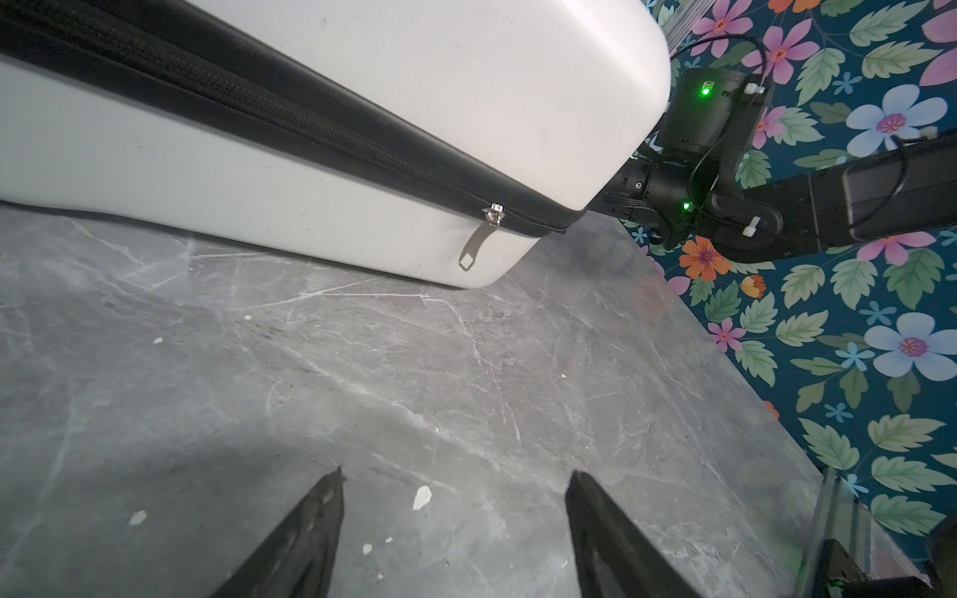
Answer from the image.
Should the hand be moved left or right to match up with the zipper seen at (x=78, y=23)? left
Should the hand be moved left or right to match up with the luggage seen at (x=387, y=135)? left
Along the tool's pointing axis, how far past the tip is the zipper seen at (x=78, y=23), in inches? 2.7
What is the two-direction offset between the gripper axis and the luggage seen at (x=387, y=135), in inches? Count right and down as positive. (-1.2, -3.3)
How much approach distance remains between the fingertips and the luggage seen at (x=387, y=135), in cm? 10.9
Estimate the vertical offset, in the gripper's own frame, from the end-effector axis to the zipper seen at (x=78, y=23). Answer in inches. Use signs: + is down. -4.5
